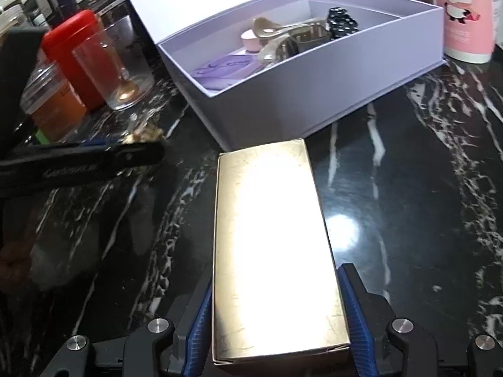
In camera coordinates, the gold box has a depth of 9.2 cm.
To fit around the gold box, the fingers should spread 4.4 cm.
